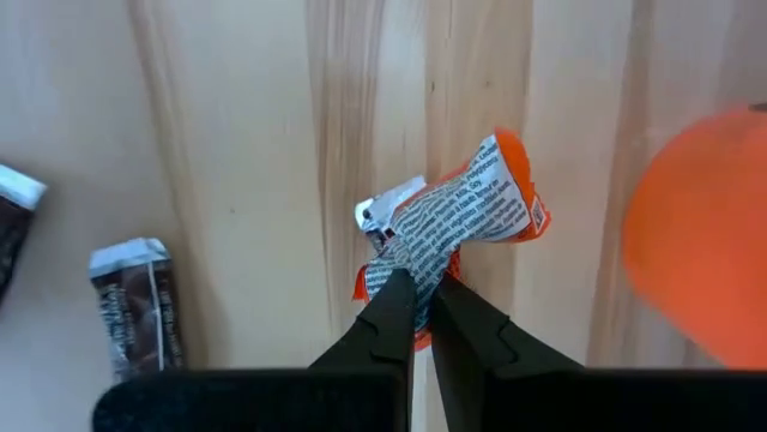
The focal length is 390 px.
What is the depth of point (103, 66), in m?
0.130
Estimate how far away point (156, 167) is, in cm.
14.2
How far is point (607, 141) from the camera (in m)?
0.171
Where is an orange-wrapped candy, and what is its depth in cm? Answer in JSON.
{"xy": [461, 222], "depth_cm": 9.5}
